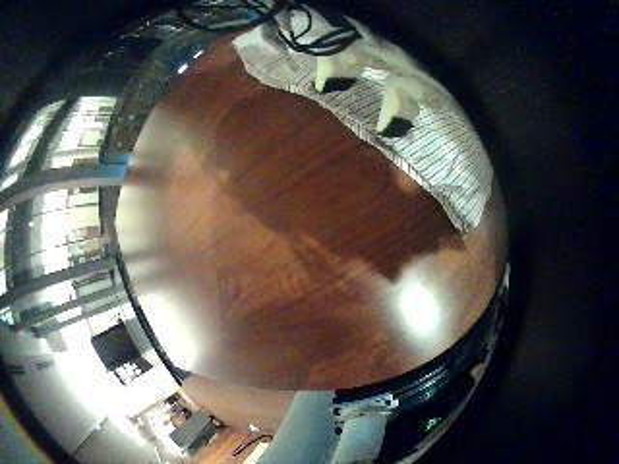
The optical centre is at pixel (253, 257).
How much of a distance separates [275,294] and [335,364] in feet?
0.322

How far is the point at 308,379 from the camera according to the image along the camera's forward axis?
131 mm

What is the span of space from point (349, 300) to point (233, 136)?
183mm

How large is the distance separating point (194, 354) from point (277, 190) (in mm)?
339

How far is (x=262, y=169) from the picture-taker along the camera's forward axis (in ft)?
0.366

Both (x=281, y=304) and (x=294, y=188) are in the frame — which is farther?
(x=281, y=304)

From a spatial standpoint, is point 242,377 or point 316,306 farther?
point 242,377

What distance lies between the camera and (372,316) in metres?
0.089

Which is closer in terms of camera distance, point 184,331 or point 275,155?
point 275,155

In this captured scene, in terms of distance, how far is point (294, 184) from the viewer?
10.1 centimetres

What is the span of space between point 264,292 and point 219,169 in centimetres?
13.4

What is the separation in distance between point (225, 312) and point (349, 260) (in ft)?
0.485

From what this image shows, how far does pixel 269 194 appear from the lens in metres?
0.114

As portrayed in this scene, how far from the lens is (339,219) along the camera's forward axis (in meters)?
0.091

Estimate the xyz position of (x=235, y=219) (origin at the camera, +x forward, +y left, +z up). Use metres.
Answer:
(0.136, 0.016, 0.037)

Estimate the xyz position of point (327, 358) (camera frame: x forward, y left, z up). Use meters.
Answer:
(0.115, -0.075, -0.101)

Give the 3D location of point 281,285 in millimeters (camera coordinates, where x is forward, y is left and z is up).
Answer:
(126, -26, -25)

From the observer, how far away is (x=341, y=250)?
95 mm

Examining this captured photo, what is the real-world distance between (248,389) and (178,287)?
1497mm

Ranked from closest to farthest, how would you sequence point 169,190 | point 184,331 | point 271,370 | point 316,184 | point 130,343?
point 316,184, point 271,370, point 169,190, point 184,331, point 130,343

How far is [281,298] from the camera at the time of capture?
129 mm

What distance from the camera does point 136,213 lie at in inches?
10.89

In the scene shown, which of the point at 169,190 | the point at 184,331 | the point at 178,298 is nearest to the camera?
the point at 169,190
